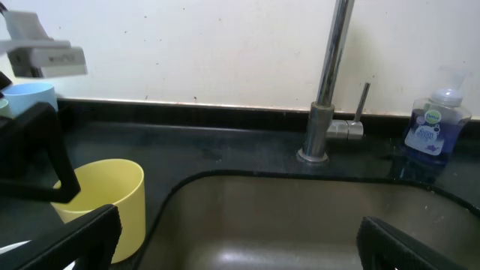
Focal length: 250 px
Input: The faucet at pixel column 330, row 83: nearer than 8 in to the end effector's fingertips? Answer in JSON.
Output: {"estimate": false}
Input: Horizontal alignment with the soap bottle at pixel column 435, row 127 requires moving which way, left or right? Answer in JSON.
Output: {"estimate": "right"}
